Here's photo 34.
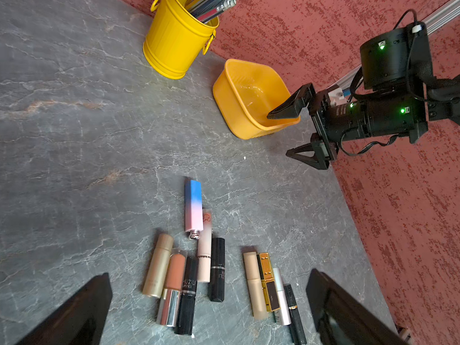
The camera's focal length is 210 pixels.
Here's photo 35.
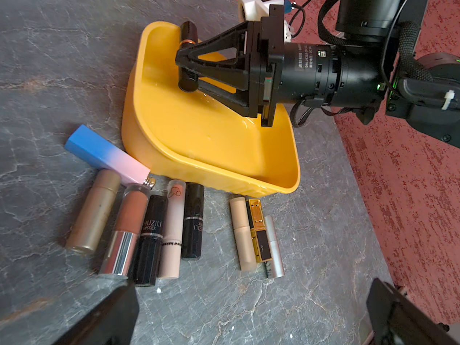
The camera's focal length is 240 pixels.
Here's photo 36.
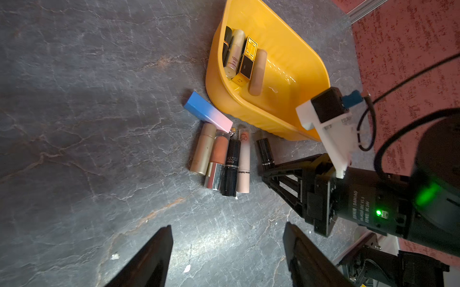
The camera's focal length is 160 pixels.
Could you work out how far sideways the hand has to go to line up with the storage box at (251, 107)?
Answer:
Right by 2.9 cm
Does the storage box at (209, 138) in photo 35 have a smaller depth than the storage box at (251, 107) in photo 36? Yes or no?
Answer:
No
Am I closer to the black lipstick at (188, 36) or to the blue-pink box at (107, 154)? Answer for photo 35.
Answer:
The blue-pink box
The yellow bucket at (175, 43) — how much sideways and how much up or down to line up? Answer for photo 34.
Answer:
Left by 5.6 cm; up by 10.2 cm
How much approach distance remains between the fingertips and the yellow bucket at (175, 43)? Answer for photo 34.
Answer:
33.5 cm
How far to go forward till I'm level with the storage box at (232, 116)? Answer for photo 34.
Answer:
36.3 cm
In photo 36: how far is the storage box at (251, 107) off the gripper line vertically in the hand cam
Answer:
Up by 3.4 cm
